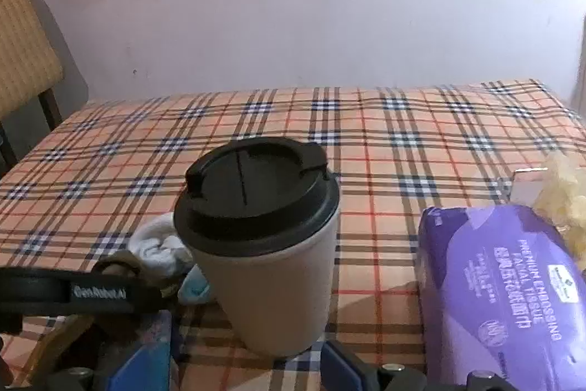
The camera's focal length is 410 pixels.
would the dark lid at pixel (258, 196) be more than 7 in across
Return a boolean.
false
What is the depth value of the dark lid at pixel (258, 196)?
Looks like 0.193 m.
